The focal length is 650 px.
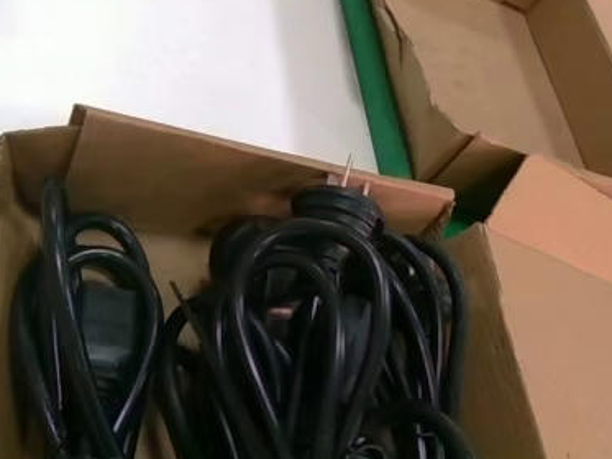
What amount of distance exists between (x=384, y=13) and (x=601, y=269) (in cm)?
19.8

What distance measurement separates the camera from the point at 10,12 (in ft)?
1.027

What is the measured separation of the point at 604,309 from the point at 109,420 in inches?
11.39

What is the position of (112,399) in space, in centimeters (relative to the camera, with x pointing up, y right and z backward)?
(-5.5, -6.3, -20.6)

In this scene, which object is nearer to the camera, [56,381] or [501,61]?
[56,381]

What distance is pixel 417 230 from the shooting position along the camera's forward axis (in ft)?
1.035

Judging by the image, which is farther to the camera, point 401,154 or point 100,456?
point 401,154

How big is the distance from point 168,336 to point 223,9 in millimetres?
229

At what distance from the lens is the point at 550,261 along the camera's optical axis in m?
0.350

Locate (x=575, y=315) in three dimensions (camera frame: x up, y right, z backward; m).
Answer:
(-0.046, 0.144, -0.340)

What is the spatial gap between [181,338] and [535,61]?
1.355 feet

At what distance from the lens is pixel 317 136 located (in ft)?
1.201

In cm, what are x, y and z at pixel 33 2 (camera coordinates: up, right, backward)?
(11.2, -13.4, -32.3)

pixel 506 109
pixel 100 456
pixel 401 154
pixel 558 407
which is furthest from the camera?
pixel 506 109

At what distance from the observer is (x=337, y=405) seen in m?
0.170

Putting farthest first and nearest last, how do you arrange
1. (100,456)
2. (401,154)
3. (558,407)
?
(401,154), (558,407), (100,456)

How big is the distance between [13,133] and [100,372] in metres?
0.086

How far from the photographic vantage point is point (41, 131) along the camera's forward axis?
222 millimetres

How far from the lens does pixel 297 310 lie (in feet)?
0.713

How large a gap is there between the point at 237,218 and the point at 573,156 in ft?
1.047

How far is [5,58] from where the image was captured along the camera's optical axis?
0.297 meters

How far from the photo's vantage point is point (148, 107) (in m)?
0.321

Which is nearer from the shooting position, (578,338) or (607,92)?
(578,338)
